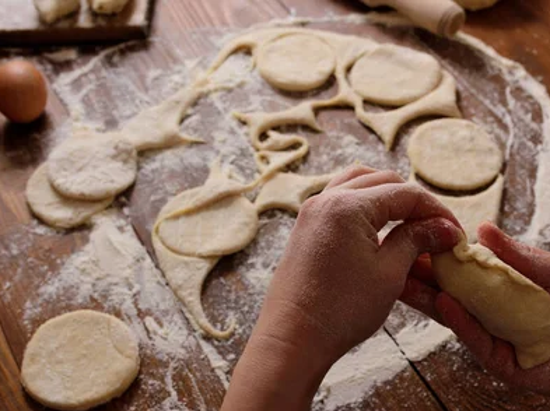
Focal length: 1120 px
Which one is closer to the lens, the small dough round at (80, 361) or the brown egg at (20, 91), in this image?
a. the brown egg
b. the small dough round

b

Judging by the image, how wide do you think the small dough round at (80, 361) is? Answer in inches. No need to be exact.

4 in

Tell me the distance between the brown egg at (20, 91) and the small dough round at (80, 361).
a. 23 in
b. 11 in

b

